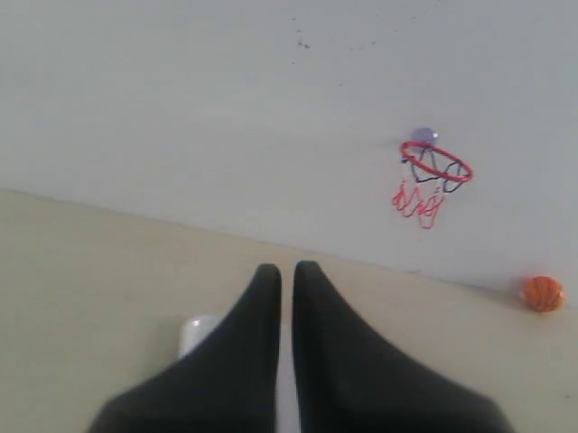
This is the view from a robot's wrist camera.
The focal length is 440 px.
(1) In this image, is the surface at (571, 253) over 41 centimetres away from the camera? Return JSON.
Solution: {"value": true}
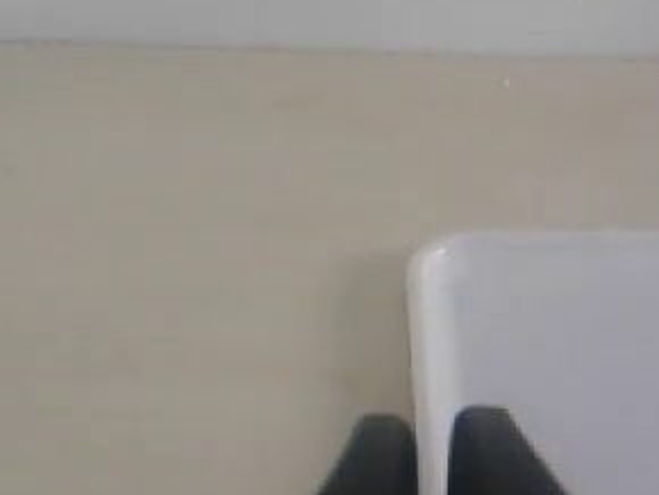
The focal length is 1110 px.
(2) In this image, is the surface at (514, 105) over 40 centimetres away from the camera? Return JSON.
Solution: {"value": true}
